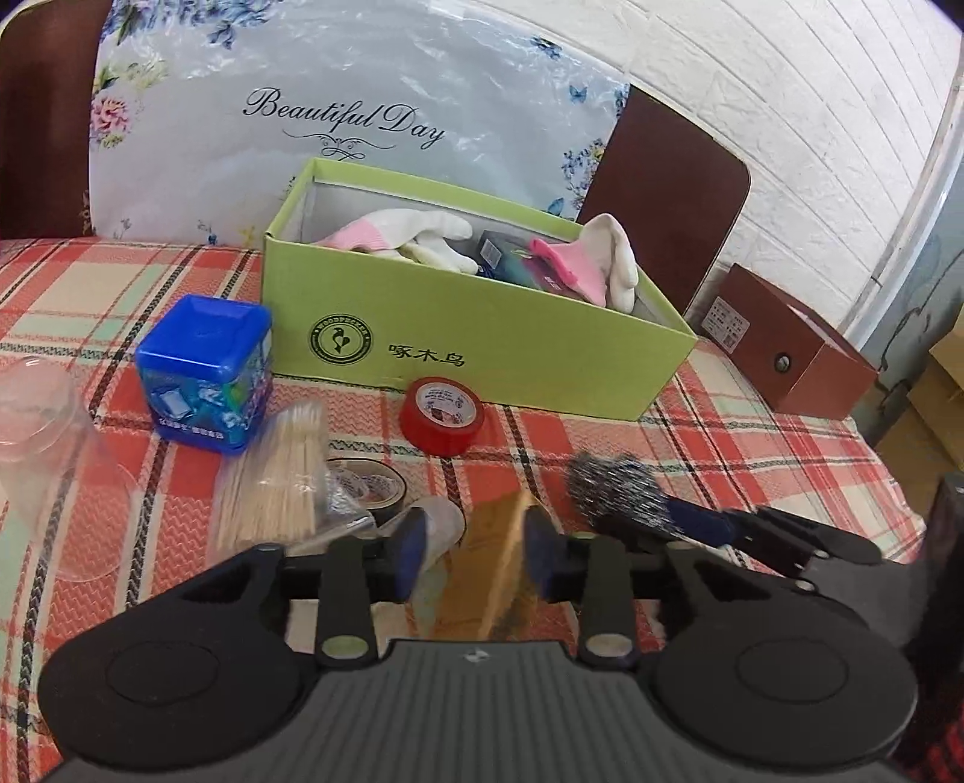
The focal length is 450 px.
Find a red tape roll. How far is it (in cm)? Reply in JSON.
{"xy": [443, 417], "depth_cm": 24.4}
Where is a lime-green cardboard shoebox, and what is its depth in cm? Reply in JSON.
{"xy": [363, 319], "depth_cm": 23.0}
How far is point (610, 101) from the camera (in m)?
0.333
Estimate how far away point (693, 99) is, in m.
0.357
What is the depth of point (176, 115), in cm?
25.0
